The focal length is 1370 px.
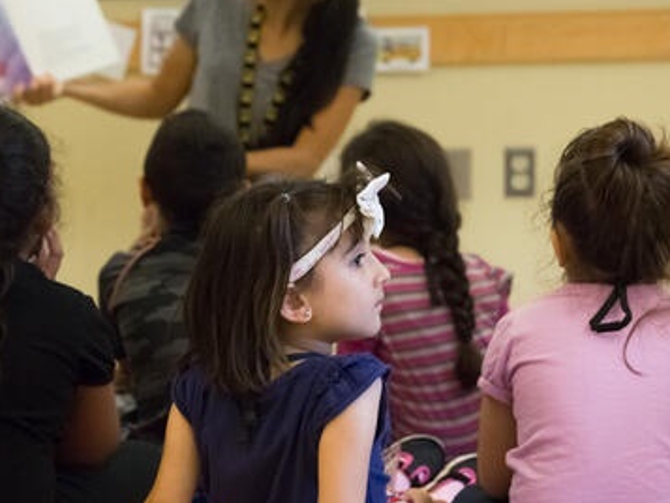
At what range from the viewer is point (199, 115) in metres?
2.58

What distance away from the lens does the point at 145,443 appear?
2.16 meters

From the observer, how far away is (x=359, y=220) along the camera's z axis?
1.64m

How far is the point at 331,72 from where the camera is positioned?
310 centimetres

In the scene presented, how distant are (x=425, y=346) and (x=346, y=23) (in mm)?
1005

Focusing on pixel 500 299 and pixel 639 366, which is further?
pixel 500 299

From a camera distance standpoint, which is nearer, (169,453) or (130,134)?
(169,453)

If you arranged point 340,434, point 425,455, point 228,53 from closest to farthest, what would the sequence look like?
1. point 340,434
2. point 425,455
3. point 228,53

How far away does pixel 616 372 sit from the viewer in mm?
1741

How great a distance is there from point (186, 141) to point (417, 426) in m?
0.67

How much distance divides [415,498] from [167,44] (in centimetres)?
223

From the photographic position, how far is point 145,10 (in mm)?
3990

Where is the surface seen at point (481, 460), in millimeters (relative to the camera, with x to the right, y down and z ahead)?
(206, 294, 1915)

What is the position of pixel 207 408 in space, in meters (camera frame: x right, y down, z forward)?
(-0.16, 0.19, 1.66)

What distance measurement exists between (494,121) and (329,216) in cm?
239

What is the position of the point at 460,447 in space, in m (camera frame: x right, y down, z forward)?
(0.23, 0.35, 2.44)

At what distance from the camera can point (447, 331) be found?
7.77 feet

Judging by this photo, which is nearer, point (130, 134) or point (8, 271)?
point (8, 271)

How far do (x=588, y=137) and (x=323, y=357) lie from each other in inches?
18.8

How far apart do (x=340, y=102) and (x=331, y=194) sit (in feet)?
4.99

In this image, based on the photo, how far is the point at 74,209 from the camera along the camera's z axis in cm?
406

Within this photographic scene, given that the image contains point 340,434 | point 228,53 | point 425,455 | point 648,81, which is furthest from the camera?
point 648,81

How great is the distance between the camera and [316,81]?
3.09 metres
